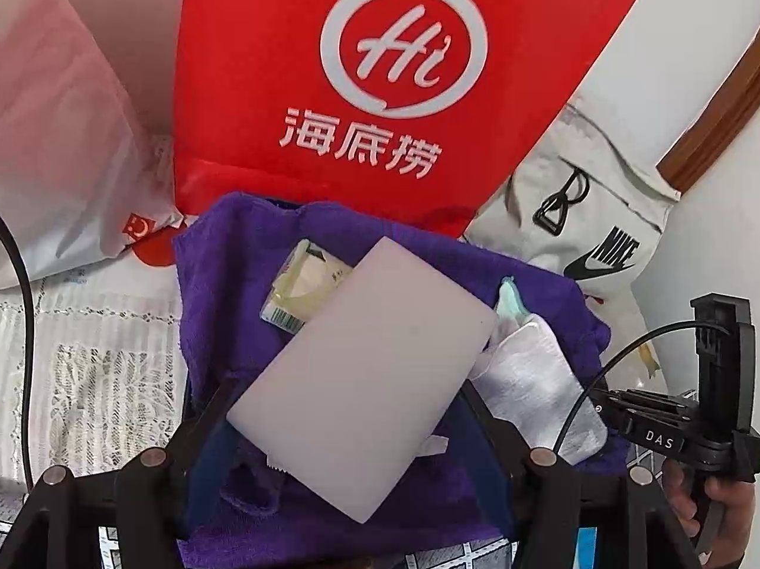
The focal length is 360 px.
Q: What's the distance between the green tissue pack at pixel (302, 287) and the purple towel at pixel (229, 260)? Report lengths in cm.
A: 4.6 centimeters
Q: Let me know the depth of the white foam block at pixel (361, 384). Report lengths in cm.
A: 10.3 centimeters
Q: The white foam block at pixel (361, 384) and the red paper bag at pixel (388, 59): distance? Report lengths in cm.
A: 15.3 centimeters
